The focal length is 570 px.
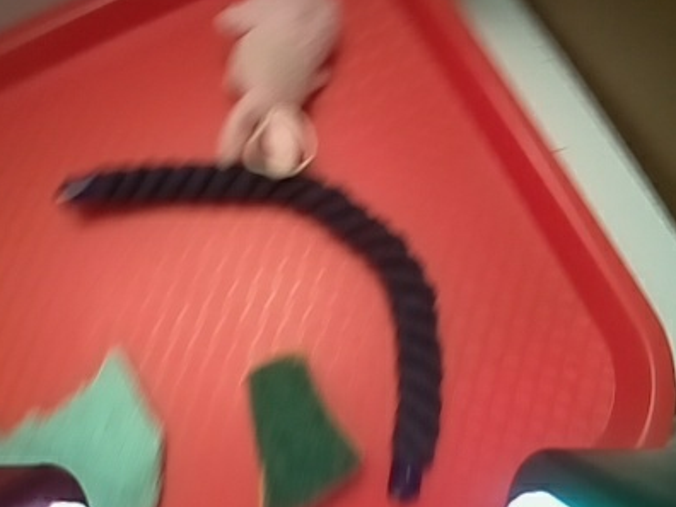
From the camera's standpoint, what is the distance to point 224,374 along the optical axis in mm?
229

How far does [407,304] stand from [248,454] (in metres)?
0.088

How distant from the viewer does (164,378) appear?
22.7 centimetres

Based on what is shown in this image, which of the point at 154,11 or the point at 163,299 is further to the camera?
the point at 154,11

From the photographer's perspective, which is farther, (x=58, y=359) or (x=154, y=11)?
(x=154, y=11)

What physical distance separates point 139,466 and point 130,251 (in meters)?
0.093

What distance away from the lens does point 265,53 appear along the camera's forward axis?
24.5 cm

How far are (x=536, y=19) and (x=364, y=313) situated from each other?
0.174m

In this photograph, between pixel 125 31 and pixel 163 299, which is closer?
pixel 163 299

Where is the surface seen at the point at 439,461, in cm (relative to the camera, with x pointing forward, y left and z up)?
(22.3, -4.1, -8.3)

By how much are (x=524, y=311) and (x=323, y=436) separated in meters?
0.103

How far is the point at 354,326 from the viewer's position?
9.37 inches

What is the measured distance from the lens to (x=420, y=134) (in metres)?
0.269

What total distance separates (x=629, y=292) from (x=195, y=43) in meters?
0.227

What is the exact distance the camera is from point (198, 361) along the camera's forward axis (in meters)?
0.230

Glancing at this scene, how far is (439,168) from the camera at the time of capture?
0.864 ft

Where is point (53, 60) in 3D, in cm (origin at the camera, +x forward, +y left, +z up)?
(27.2, 14.1, 9.8)

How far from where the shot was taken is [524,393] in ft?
0.767

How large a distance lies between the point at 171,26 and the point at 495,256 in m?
0.194

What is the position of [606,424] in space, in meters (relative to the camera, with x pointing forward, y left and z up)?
(0.231, -0.110, -0.069)

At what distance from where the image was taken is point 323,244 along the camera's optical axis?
24.8cm
